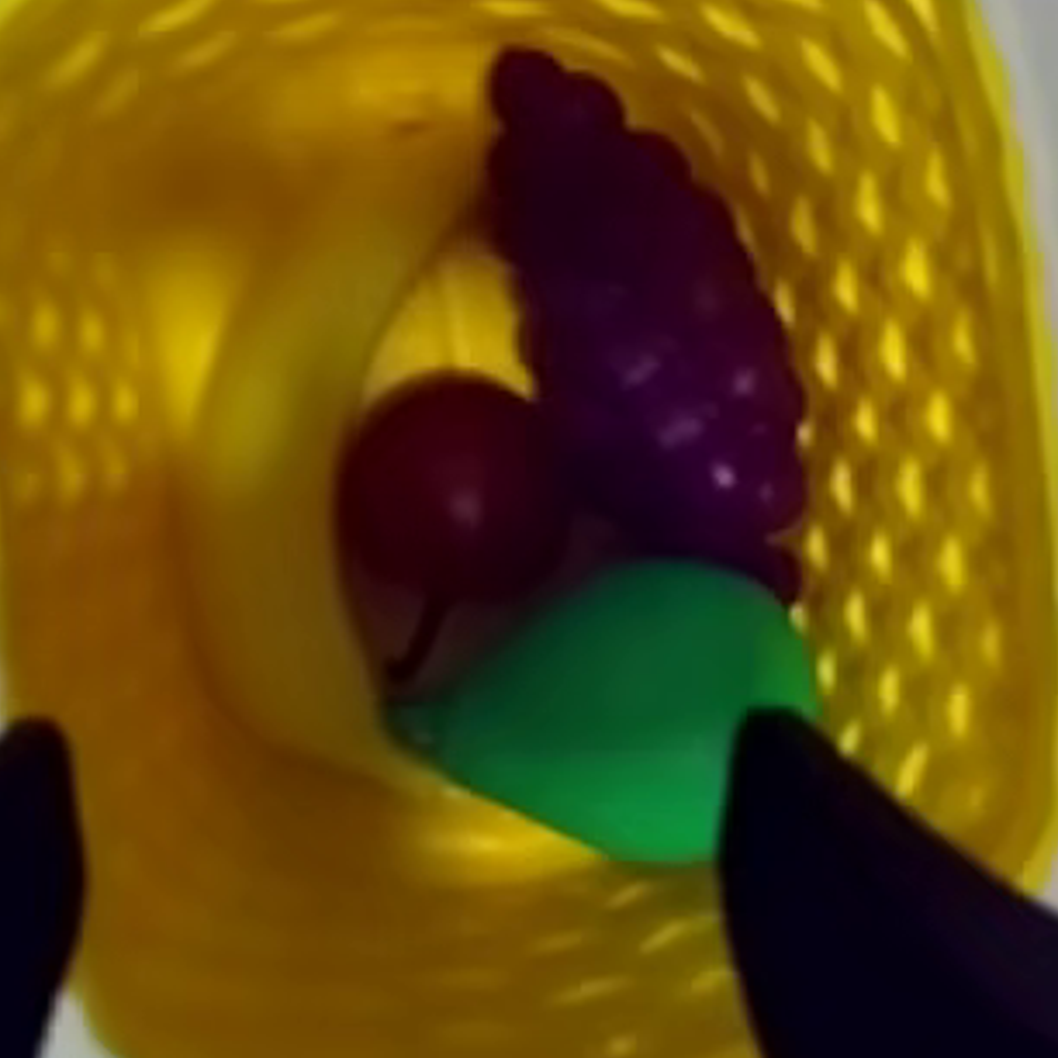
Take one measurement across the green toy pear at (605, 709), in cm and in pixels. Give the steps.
Actual size ≈ 6.0 cm
Opposite edges: (527, 818), (707, 568)
Apparent size = sqrt((707 - 527)^2 + (818 - 568)^2) = 308 px
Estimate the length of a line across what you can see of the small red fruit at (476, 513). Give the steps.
Actual size ≈ 4.5 cm
Opposite edges: (350, 552), (565, 487)
Apparent size = sqrt((565 - 350)^2 + (552 - 487)^2) = 225 px
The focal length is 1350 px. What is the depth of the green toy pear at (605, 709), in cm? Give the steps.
Distance = focal length * actual size / apparent size = 1350 * 6.0 / 308 = 26.3 cm
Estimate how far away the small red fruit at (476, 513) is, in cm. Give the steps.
Distance = focal length * actual size / apparent size = 1350 * 4.5 / 225 = 27.0 cm
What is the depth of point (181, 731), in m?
0.255
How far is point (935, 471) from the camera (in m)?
0.248
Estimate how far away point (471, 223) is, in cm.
29.2
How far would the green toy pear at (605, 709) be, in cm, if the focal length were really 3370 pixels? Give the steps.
Distance = focal length * actual size / apparent size = 3370 * 6.0 / 308 = 65.6 cm
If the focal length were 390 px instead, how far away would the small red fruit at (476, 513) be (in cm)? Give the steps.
Distance = focal length * actual size / apparent size = 390 * 4.5 / 225 = 7.8 cm
